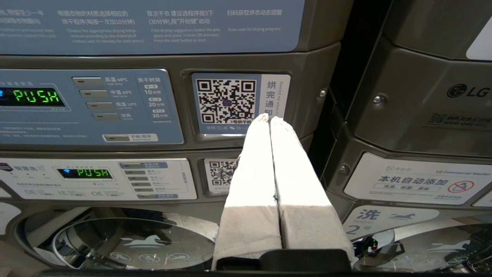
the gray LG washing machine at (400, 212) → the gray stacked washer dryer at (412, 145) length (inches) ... 7.2
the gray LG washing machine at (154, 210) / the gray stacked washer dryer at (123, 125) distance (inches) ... 7.9
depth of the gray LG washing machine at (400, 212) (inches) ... 17.4
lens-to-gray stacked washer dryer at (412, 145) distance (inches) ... 12.5
